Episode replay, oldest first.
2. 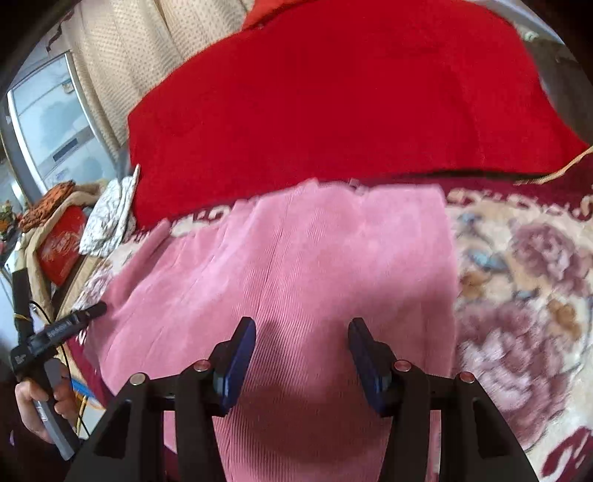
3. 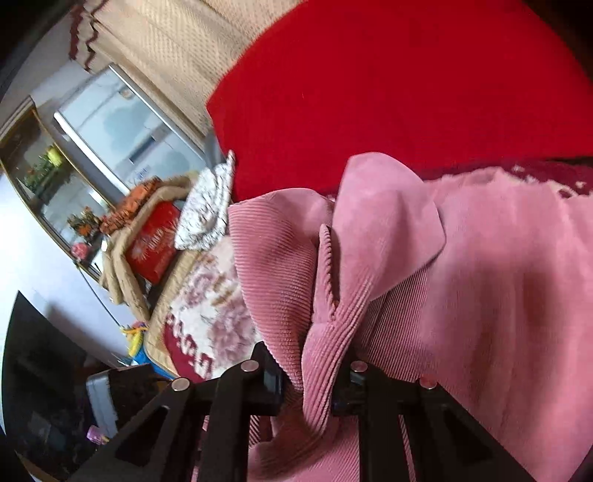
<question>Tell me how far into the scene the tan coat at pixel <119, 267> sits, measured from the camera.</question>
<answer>That's 59.5 cm.</answer>
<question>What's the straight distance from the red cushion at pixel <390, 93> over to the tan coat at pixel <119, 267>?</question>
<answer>~89.0 cm</answer>
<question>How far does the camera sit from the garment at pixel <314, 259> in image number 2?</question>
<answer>Its depth is about 17.3 cm.</answer>
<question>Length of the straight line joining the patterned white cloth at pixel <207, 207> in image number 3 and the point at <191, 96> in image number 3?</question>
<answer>~73.5 cm</answer>
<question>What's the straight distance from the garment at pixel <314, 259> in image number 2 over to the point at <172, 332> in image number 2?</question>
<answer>Straight line: 13.4 cm.</answer>
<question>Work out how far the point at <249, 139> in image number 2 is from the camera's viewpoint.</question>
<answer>Somewhere near 44.1 cm.</answer>
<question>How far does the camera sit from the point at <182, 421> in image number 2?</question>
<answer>The depth is 4.7 cm.</answer>
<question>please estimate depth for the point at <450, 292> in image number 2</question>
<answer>12.7 cm from the camera.</answer>
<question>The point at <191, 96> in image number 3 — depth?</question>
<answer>The point at <191, 96> in image number 3 sits about 84.8 cm away.</answer>
